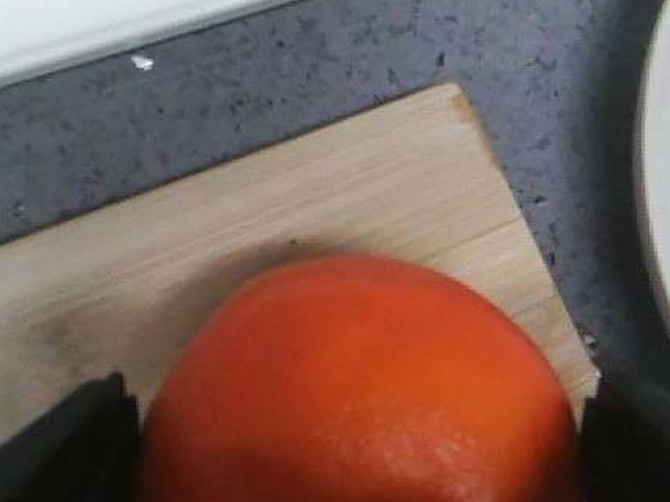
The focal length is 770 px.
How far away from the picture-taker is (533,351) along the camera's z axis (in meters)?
0.113

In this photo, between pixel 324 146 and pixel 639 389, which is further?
pixel 324 146

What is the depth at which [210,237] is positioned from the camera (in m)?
0.156

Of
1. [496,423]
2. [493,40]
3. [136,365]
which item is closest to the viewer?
[496,423]

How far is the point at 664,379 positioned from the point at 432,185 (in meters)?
0.077

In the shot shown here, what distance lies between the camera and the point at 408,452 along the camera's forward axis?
9.2 centimetres

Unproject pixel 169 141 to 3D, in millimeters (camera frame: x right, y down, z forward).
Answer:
(-36, -24, 172)

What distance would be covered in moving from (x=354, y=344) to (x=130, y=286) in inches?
2.67

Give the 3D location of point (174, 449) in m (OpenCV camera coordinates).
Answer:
(-0.021, 0.026, 0.102)

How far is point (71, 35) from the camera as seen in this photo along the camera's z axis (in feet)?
0.539

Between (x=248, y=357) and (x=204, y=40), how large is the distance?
100 mm

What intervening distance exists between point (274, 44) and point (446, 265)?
0.066 meters

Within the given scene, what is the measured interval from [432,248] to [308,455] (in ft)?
0.262

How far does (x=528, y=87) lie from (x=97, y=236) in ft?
0.360

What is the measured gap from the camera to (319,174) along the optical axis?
6.39 inches

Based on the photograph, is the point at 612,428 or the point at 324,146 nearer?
the point at 612,428

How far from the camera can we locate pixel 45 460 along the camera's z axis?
0.279 feet

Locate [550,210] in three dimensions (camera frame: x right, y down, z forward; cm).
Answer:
(5.3, -1.0, 18.9)

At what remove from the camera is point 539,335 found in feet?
0.542

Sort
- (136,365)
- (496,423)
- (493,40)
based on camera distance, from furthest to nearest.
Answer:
(493,40)
(136,365)
(496,423)

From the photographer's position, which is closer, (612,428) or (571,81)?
(612,428)

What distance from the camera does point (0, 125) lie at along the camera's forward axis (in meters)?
0.166

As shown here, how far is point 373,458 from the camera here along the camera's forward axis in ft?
0.300
